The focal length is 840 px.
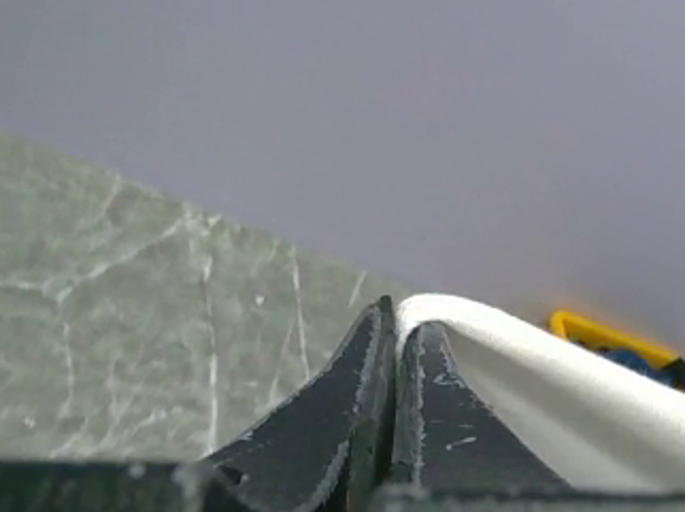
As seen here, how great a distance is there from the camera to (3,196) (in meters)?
0.757

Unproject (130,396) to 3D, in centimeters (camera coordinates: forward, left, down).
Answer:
(71.5, 17.2, 11.5)

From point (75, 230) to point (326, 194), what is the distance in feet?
0.796

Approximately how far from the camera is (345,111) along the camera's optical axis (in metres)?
0.779

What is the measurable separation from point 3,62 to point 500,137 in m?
0.451

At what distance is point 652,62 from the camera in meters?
0.724

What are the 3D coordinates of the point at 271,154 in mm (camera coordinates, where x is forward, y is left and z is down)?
(822, 67, -100)

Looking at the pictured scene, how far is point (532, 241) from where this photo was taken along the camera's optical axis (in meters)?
0.918

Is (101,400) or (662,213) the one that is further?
(662,213)

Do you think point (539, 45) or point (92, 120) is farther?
point (92, 120)

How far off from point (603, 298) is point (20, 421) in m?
0.660

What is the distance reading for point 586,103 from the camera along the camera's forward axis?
2.505ft

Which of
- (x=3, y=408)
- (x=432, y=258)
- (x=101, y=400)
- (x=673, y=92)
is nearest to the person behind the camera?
(x=3, y=408)

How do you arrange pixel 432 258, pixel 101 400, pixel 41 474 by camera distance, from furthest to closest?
pixel 432 258 > pixel 101 400 > pixel 41 474

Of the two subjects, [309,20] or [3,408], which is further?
[309,20]

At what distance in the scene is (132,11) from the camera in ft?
2.305

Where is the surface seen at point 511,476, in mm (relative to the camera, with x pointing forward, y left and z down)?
(78, -16, 21)

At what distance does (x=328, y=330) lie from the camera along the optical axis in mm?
871

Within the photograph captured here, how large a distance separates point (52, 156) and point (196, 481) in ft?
2.680

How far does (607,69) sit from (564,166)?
0.126 m

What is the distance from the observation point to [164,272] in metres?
0.801

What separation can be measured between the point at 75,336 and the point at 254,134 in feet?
0.798

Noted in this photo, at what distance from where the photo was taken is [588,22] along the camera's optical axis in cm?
69.4
